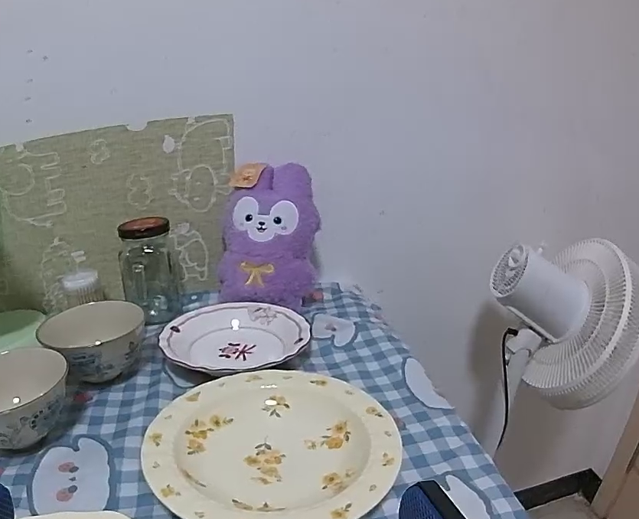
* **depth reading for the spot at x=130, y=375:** 487 millimeters.
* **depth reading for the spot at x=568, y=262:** 748 millimeters.
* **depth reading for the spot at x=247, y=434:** 388 millimeters.
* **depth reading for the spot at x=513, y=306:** 685 millimeters.
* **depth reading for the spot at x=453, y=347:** 881 millimeters.
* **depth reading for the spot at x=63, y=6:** 548 millimeters.
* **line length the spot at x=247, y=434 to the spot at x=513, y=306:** 478 millimeters.
